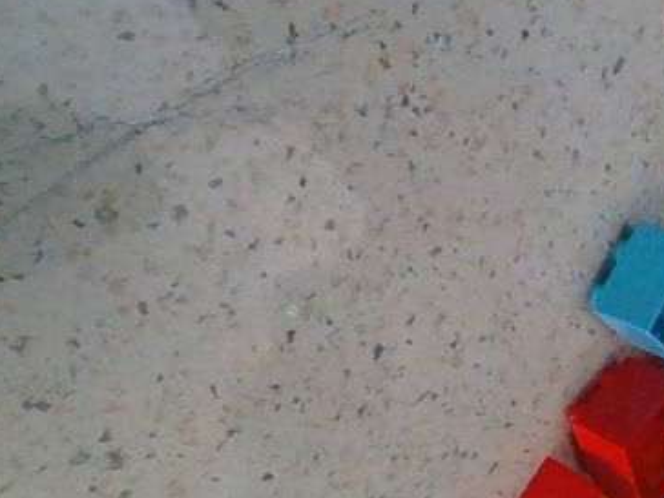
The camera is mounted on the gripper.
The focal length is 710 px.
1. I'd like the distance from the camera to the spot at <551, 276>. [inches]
~8 inches
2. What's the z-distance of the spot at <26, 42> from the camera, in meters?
~0.11 meters
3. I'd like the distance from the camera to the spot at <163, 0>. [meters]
~0.12 meters
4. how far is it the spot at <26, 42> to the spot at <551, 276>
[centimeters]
~16 centimeters
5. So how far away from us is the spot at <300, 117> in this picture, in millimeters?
~144 millimeters
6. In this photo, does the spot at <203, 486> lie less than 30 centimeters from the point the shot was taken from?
Yes
